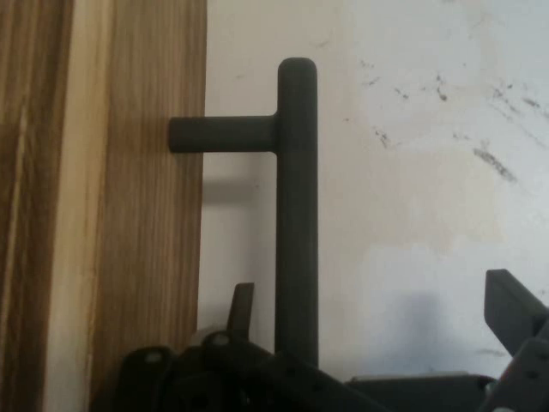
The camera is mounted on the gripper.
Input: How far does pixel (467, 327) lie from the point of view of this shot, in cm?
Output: 23.4
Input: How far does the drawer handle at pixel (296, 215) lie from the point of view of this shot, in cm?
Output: 17.9
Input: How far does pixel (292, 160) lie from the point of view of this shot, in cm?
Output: 18.4
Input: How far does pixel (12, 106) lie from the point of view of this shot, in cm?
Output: 12.8
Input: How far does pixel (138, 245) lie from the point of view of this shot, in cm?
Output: 16.6
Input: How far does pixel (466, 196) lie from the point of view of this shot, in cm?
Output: 24.4
